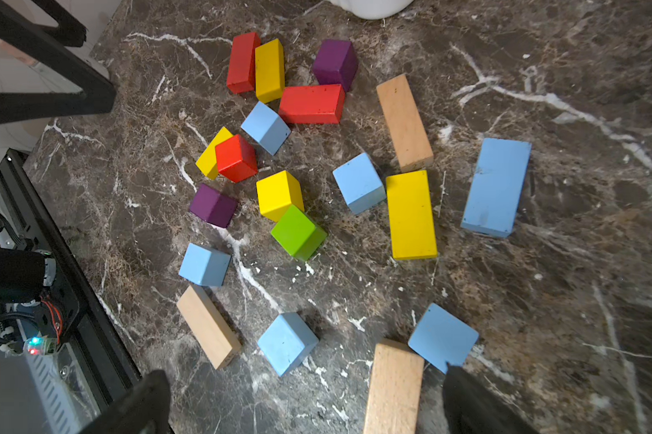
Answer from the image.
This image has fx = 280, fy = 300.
- Tell me how wide the blue cube is. Measure in cm. Format: JSON
- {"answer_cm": 3.8}
- Do you think the tan brick or the blue cube is closer to the camera? Format: JSON
- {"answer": "tan brick"}
